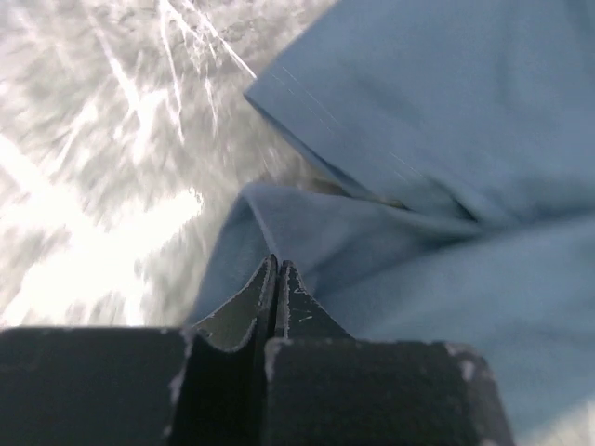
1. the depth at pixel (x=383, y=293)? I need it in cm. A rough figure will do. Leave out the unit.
19
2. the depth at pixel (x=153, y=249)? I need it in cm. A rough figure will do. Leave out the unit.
18
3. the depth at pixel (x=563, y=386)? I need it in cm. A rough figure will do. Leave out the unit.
22
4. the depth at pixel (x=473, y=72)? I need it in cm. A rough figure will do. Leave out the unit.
19
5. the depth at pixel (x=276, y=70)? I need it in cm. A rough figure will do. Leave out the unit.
17
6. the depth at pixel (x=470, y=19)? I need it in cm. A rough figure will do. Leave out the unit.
18
